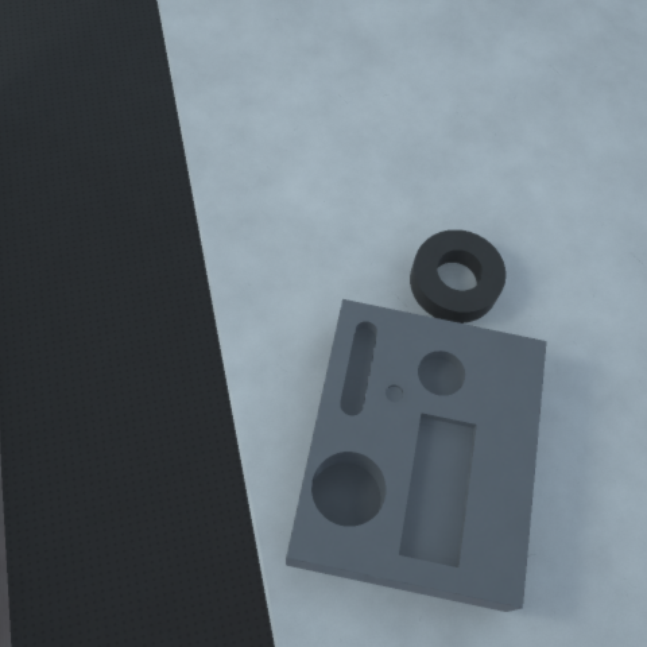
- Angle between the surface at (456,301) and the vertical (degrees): 90
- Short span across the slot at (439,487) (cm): 3.5
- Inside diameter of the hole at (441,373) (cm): 3.0
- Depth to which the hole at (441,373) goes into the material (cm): 1.3
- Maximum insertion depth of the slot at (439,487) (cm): 0.8
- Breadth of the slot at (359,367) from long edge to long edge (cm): 1.5
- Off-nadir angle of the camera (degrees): 24
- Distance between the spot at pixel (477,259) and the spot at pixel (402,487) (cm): 17.6
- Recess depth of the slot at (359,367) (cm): 1.1
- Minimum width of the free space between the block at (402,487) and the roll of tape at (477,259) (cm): 1.6
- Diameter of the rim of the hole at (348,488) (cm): 4.4
